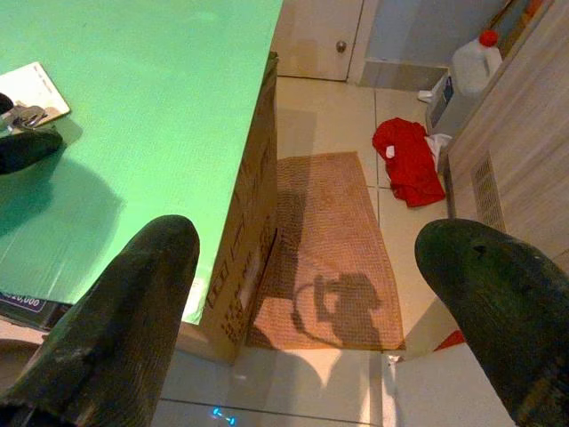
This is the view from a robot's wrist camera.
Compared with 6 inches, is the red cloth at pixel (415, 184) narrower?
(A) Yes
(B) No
A

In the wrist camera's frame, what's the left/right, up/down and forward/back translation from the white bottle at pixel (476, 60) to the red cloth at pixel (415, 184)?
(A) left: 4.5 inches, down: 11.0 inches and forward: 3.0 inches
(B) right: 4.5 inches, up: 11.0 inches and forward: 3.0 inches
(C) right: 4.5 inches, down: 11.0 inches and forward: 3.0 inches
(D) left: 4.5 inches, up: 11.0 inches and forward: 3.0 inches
A

